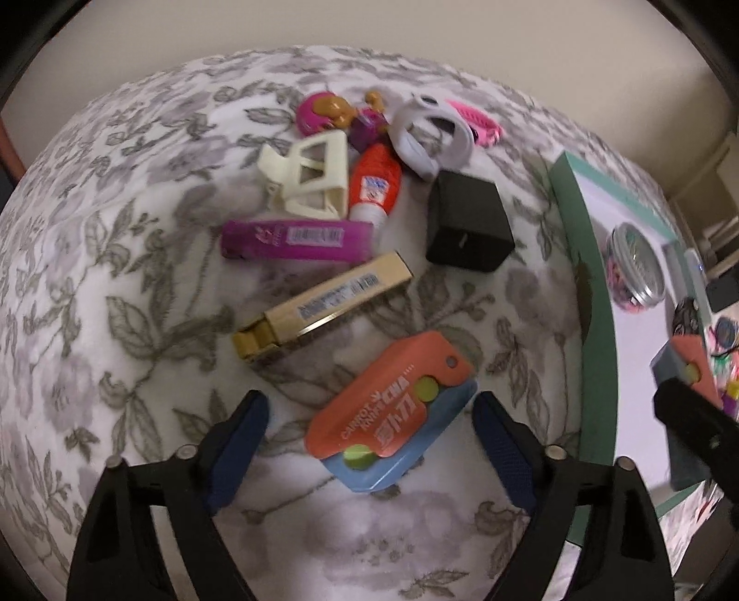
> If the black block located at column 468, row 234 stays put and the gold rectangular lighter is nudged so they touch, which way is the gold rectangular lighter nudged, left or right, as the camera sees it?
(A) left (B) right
B
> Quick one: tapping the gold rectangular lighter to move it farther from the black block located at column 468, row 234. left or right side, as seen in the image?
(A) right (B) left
A
